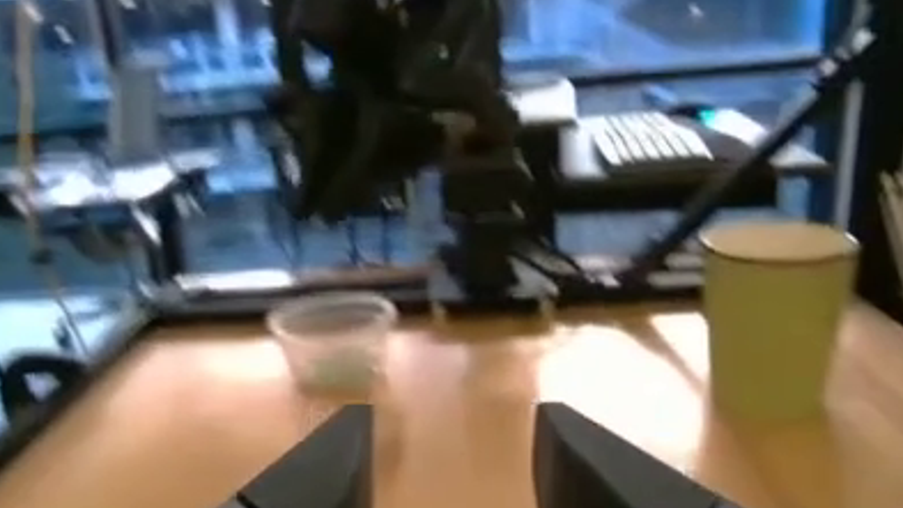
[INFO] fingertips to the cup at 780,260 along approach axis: 13.8 inches
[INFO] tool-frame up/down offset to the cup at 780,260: down: 2.9 inches
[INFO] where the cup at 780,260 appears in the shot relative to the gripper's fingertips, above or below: above
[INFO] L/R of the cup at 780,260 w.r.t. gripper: right
